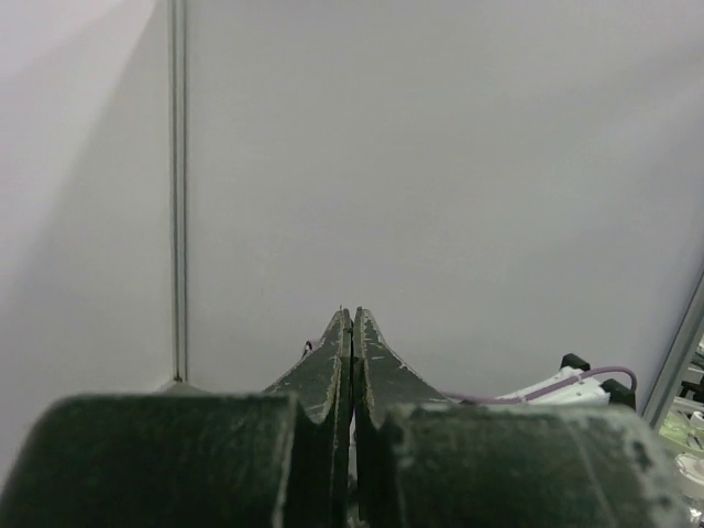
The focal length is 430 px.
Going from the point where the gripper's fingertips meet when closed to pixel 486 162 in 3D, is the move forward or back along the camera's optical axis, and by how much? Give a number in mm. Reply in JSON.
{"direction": "forward", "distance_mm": 598}

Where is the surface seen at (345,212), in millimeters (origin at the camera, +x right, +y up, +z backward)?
(-26, 103, -856)

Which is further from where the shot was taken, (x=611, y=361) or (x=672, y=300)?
(x=611, y=361)

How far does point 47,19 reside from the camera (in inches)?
24.85

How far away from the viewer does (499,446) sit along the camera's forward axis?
0.102ft

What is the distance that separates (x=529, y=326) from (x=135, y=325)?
819 millimetres

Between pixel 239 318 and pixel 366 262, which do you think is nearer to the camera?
pixel 366 262

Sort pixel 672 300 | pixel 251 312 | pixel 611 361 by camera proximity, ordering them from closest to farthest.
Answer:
pixel 672 300, pixel 611 361, pixel 251 312

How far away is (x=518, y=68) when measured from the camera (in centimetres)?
69.2

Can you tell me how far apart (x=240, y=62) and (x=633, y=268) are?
0.81m

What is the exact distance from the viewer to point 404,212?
0.82m

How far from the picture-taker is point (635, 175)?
681mm

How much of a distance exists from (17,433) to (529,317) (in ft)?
3.03

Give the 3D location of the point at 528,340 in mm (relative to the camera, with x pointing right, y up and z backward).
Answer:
(321, -143, -813)

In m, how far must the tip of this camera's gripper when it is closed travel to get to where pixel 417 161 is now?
0.68

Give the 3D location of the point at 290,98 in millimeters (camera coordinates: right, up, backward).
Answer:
(-131, 320, -826)

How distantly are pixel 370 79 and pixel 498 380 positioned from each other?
622 millimetres

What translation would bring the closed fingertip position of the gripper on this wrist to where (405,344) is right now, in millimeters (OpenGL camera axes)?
(99, -146, -747)

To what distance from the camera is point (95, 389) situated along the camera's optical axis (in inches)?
34.25

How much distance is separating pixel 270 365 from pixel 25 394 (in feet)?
1.52

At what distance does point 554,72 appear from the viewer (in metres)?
0.68

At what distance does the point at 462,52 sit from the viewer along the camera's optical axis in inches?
28.03

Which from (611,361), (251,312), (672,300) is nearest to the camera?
(672,300)

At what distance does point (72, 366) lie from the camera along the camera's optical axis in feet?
2.64

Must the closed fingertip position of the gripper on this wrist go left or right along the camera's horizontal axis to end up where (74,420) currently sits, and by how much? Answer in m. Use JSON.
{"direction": "left", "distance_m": 0.019}

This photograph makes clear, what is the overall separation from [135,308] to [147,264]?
0.323ft

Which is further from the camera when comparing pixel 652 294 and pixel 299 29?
pixel 299 29
